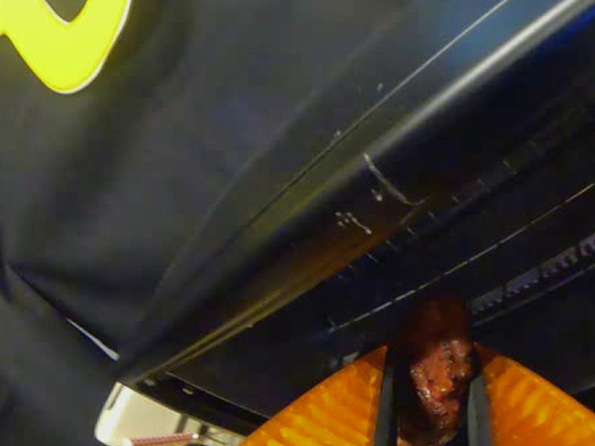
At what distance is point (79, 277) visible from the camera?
729mm

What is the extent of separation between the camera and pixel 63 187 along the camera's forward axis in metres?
0.61

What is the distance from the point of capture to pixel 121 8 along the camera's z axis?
41.2 cm

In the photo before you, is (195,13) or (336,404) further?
(195,13)

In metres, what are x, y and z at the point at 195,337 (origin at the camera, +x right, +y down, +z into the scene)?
(-0.036, 0.043, 0.135)

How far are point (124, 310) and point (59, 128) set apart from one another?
377 millimetres

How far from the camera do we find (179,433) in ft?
1.09

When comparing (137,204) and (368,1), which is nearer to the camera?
(368,1)

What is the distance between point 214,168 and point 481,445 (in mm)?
460

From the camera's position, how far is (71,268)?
0.72 m

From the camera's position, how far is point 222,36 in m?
0.40

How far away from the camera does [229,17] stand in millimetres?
386

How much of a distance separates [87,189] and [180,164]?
203mm

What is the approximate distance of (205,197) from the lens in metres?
0.54

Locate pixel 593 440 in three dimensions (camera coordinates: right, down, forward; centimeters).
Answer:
(6.1, 6.2, 7.0)

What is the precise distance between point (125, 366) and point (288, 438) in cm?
12.7

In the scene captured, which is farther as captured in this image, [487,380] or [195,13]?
[195,13]
